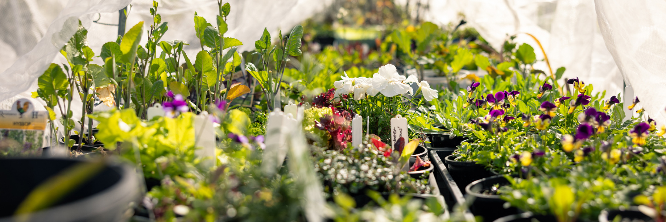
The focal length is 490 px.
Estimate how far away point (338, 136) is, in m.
0.83
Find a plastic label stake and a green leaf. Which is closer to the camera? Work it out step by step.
Plastic label stake: at (204, 138), depth ≈ 68.0 cm
Green leaf: at (59, 187), depth ≈ 42.5 cm
Compare the depths: 42.5 < 68.0
Answer: green leaf
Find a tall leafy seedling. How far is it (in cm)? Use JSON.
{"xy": [278, 58], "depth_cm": 95.9}
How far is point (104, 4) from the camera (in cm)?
81.0
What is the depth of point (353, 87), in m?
0.95
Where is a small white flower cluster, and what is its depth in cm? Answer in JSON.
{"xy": [382, 85], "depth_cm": 91.2}
